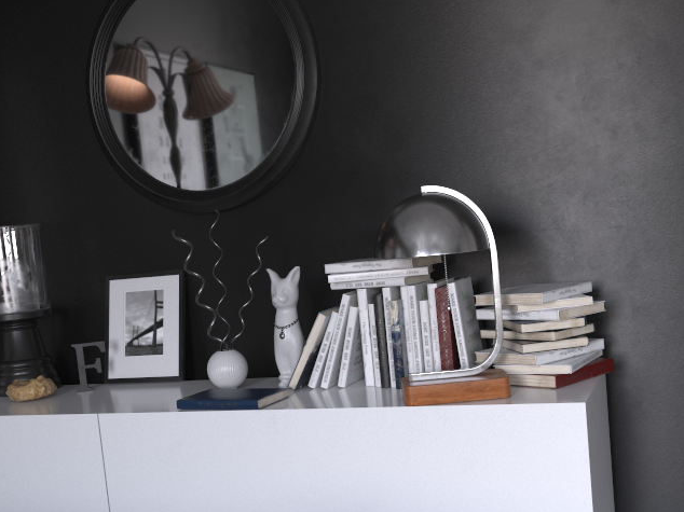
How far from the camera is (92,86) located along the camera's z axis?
3.55m

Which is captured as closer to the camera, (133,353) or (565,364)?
(565,364)

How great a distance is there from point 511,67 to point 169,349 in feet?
5.07

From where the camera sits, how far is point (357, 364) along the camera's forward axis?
3.07m

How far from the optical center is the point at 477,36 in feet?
10.2

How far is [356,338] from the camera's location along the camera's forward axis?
118 inches

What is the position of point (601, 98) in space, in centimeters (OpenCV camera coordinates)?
(80, -48, 299)

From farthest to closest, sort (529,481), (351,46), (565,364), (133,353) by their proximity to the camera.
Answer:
1. (133,353)
2. (351,46)
3. (565,364)
4. (529,481)

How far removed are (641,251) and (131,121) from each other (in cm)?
185

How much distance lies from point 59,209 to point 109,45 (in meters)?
0.65

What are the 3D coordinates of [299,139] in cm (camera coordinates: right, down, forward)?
(-15, -40, 330)

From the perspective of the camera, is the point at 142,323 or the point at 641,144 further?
the point at 142,323

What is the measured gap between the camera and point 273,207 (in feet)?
11.1

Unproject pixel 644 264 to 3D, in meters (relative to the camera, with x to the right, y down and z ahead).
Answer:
(0.93, 0.03, 2.98)

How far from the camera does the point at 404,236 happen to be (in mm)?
2519

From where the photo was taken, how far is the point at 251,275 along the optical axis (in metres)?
3.14

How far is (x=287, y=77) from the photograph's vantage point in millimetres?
3311

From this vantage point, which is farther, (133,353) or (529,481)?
(133,353)

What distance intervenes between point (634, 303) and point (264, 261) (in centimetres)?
127

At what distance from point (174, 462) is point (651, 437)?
58.6 inches

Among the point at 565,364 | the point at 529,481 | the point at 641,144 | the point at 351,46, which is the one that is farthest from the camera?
the point at 351,46

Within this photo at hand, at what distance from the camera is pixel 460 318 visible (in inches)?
111

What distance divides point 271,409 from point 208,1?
1.50 meters
